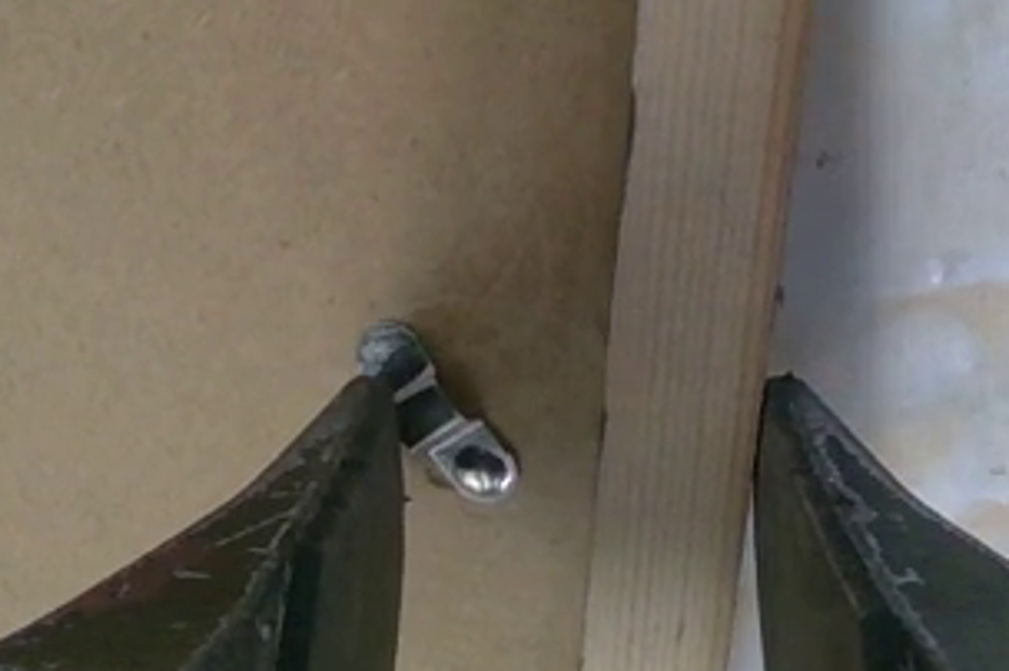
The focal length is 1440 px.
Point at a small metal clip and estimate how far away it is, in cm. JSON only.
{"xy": [456, 443], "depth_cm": 15.9}
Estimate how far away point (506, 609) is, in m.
0.168
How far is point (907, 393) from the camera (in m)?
0.154
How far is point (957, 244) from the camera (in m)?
0.148
